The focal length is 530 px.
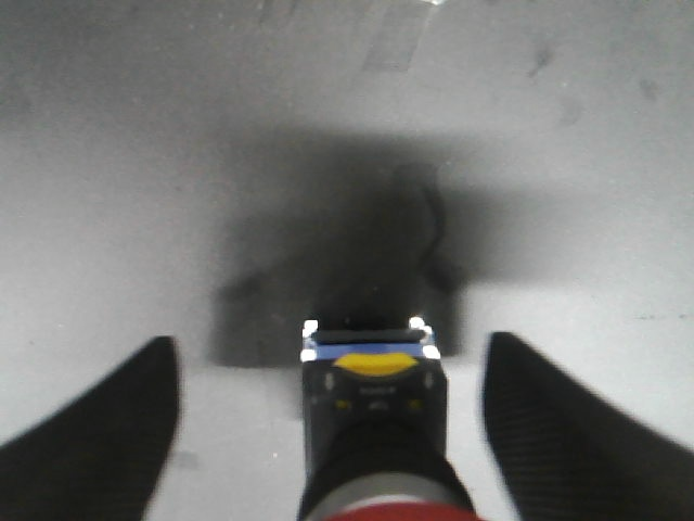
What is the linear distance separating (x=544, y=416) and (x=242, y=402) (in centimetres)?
7.9

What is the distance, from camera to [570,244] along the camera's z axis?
0.133 m

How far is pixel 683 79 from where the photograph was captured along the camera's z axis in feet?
0.412

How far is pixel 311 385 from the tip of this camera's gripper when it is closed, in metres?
0.021

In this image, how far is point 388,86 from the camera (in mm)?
124

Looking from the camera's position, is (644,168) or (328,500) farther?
(644,168)

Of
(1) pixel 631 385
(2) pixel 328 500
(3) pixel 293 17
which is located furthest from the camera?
(1) pixel 631 385

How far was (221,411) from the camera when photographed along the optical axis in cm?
13.9

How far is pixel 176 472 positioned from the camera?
0.148 meters

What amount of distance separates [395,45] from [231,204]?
0.175 feet

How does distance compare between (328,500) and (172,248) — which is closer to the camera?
(328,500)

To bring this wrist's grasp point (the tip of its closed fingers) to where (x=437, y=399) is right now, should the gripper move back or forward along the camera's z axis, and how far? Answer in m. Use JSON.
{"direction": "back", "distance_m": 0.025}

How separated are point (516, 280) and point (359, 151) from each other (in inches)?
2.02

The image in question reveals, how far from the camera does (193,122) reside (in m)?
0.124

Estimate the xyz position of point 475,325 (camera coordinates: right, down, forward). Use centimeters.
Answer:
(3.6, 2.2, 13.6)

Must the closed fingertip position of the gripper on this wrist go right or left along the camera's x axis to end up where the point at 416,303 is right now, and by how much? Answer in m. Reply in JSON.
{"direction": "right", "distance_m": 0.021}

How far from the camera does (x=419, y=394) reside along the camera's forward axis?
0.095 meters

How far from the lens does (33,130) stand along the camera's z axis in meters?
0.124

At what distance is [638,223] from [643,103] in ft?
0.094

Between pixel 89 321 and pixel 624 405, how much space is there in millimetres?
139

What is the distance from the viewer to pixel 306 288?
13.3cm

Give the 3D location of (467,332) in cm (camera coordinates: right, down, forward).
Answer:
(3.5, 2.4, 13.7)

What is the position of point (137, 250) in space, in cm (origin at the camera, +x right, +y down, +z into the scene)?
(-4.7, 0.3, 13.0)

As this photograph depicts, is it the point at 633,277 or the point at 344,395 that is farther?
the point at 633,277

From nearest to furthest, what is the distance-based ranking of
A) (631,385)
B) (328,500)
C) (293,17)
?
1. (328,500)
2. (293,17)
3. (631,385)

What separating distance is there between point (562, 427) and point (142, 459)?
64 millimetres

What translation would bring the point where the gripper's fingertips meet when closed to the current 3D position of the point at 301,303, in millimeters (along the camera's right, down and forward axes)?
(-8, -14, 13)
